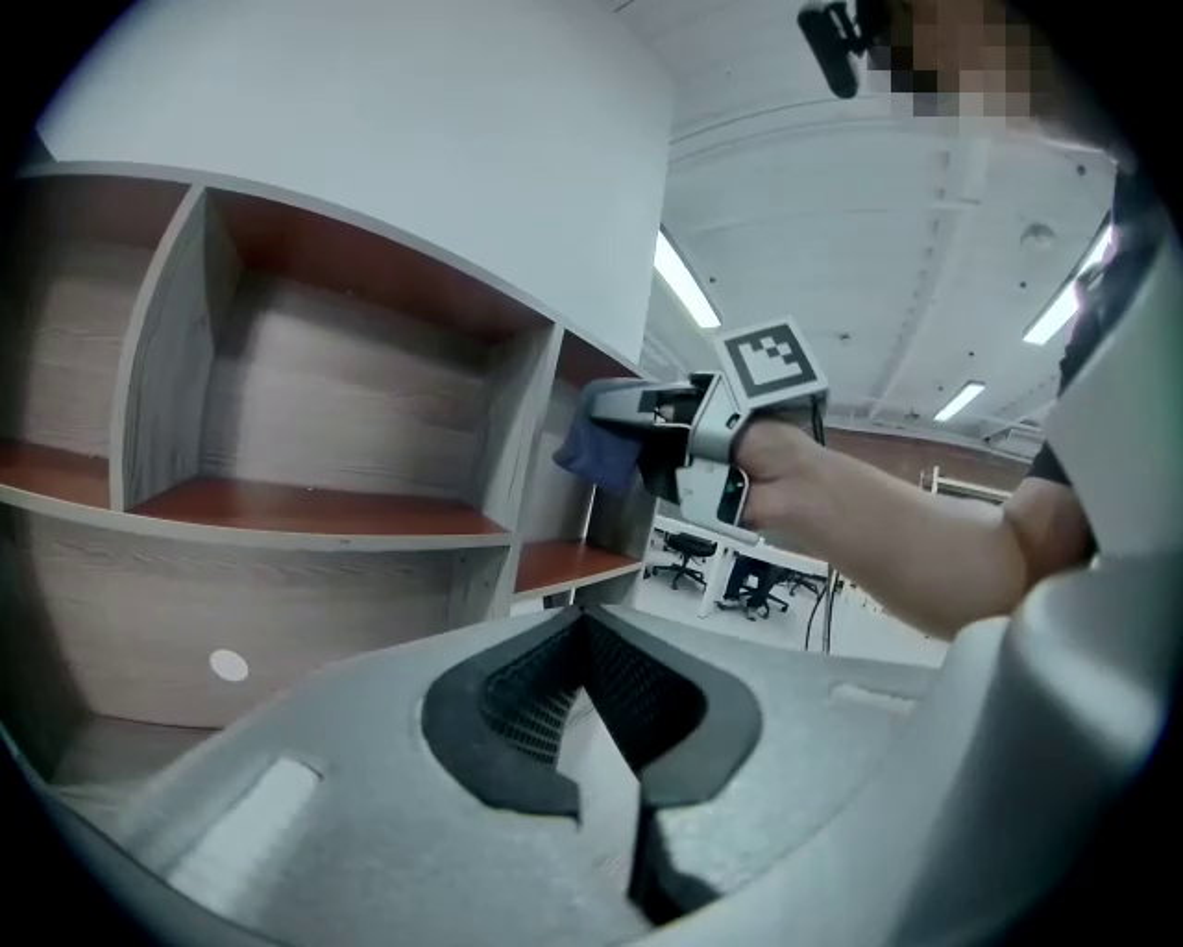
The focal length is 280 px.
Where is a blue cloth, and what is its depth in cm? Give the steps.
Position in the image: (601, 455)
Edge pixels: (574, 413), (642, 444)
Span in the image = √((642 - 574)² + (444 - 413)²) = 75 px
Actual span ≈ 7.2 cm
Depth = focal length · actual span / span in the image = 280 · 7.2 / 75 = 26.9 cm
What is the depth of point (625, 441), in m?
0.246
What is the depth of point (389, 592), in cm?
28.3
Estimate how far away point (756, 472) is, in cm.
17.7
